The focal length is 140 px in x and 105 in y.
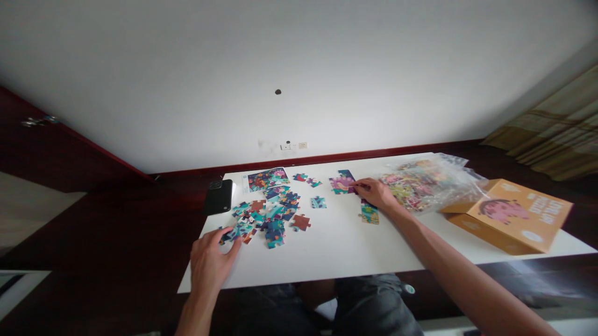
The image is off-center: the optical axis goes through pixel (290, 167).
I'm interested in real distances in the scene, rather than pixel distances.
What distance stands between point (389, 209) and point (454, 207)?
166 mm

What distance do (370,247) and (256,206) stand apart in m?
0.34

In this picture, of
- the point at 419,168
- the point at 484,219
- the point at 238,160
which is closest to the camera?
the point at 484,219

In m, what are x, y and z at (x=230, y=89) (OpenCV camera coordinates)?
(-0.546, -0.934, 1.306)

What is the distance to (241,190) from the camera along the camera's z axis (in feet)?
1.79

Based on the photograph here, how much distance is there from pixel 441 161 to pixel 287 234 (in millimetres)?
557

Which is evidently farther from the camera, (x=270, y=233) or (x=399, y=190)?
(x=399, y=190)

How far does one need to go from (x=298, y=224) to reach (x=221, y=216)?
24.7 centimetres

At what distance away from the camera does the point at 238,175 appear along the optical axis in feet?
2.03

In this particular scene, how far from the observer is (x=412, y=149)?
161.0 cm

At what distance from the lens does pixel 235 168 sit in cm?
166.9

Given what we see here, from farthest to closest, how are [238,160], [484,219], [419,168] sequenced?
1. [238,160]
2. [419,168]
3. [484,219]

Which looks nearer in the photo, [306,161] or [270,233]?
[270,233]

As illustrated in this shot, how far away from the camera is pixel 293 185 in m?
0.54

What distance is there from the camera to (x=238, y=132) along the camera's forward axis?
1.40 metres

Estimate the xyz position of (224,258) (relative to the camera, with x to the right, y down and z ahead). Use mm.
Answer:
(-141, 255, 306)

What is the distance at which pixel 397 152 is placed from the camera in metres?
1.62

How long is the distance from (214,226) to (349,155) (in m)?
1.48

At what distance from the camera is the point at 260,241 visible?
385 millimetres

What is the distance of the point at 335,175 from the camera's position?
554 mm

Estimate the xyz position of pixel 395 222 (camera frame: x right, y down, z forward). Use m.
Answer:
(0.268, 0.187, 0.370)

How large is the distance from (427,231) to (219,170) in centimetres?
181.4
